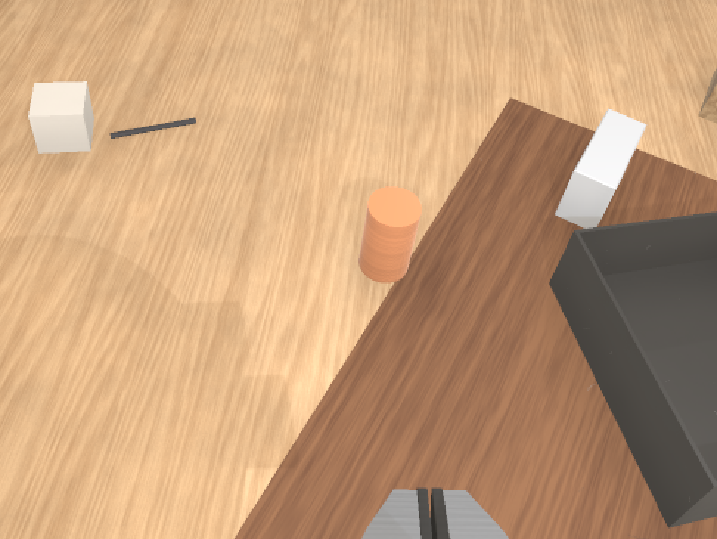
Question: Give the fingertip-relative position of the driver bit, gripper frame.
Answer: left 16.9 cm, up 4.3 cm and forward 38.1 cm

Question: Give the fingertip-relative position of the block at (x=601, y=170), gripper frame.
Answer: right 13.0 cm, up 2.0 cm and forward 34.1 cm

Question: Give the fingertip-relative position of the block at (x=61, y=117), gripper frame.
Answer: left 21.5 cm, up 5.3 cm and forward 33.9 cm

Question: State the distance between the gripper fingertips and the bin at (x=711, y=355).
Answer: around 35.0 cm

